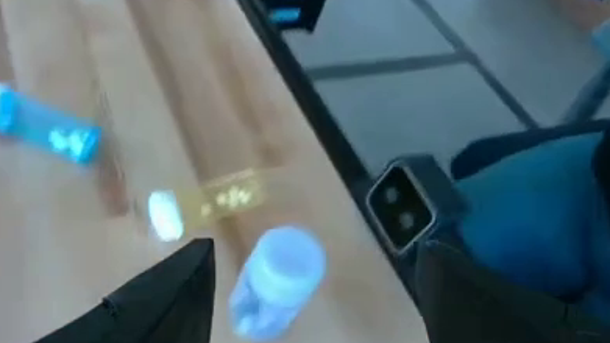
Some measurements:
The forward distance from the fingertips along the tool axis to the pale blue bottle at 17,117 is 17.7 cm.
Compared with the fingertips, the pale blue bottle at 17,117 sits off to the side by 15.6 cm left.
